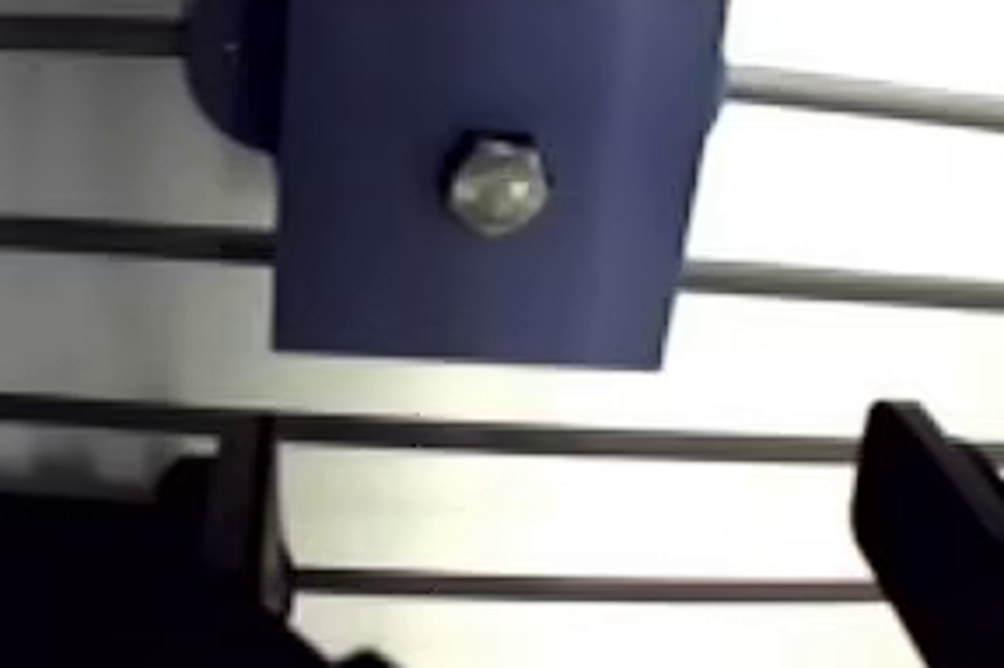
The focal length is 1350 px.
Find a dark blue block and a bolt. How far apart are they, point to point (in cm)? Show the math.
Dark blue block: pixel (491, 15), depth ≈ 21.8 cm
Bolt: pixel (498, 183), depth ≈ 22.7 cm
Offset in the image plane ≈ 2.7 cm
Depth offset = 22.7 − 21.8 = 0.9 cm
Straight-line distance = √(offset in the image plane² + depth offset²) = √(2.7² + 0.9²) = 2.8 cm
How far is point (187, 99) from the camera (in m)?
0.30
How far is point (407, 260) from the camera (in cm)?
23.8
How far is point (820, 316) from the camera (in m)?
0.33
